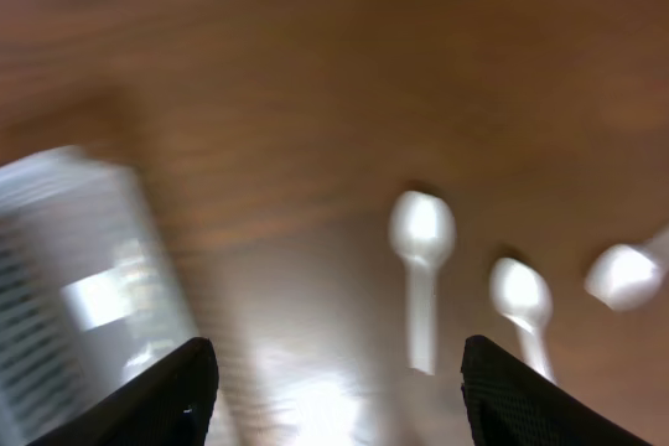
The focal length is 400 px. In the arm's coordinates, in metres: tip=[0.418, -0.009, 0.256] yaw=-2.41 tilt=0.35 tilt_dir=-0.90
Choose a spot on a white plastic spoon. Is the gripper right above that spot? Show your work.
White plastic spoon: at (628, 270)
Going straight down, the gripper lands at: (326, 236)
Gap right in the picture ≈ 0.276 m
Gap up in the picture ≈ -0.029 m
Picture right, in the arm's axes = (cos(yaw), sin(yaw)) = (cos(-2.41), sin(-2.41)) = (-0.744, -0.668)
Picture up, in the arm's axes = (-sin(yaw), cos(yaw)) = (0.668, -0.744)
Move = gap right · picture right + gap up · picture up = 0.276 · (-0.744, -0.668) + (-0.029) · (0.668, -0.744) = (-0.225, -0.163) m
New position = tip + move = (0.418, -0.009) + (-0.225, -0.163) = (0.193, -0.172) m
Distance to move = √((-0.225)² + (-0.163)²) = 0.278 m
Lined up (within 0.02 m)? 0.278 ≥ 0.02, so no
